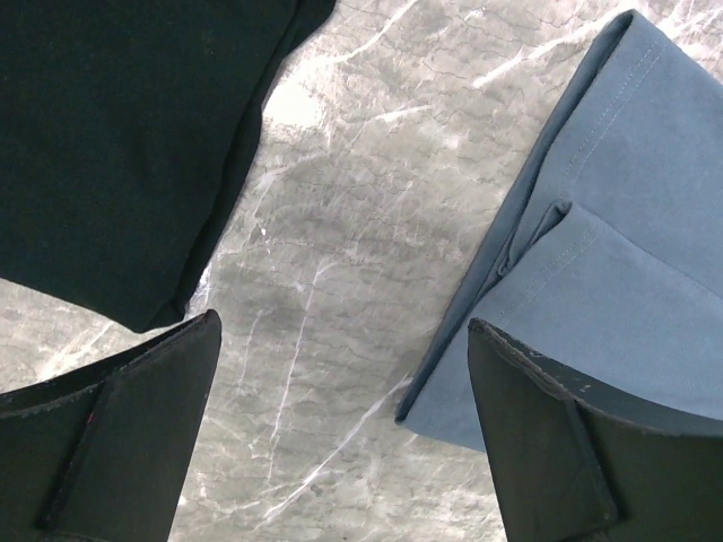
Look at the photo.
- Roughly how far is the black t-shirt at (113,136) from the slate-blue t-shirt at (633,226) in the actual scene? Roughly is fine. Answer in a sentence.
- The black t-shirt at (113,136) and the slate-blue t-shirt at (633,226) sit about 24 cm from each other.
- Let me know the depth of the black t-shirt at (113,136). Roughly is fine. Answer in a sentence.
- In camera coordinates, the black t-shirt at (113,136) has a depth of 16 cm.
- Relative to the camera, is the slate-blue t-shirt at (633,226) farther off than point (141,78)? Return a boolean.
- True
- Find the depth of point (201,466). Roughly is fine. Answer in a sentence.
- The scene depth at point (201,466) is 23 cm.
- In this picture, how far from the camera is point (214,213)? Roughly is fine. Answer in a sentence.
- The range from the camera to point (214,213) is 18 cm.
